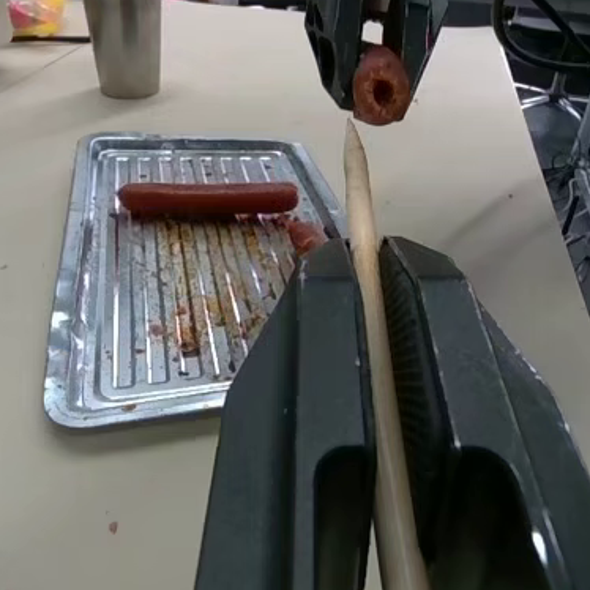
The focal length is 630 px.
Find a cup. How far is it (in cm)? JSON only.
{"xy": [123, 14], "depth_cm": 47.5}
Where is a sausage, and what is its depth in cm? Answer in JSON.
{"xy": [149, 199], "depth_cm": 32.7}
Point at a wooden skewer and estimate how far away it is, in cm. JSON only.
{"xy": [404, 575], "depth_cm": 6.4}
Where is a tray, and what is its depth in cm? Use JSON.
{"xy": [161, 306], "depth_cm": 26.6}
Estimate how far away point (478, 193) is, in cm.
39.2
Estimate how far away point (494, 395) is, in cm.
6.4
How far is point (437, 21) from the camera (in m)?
0.209
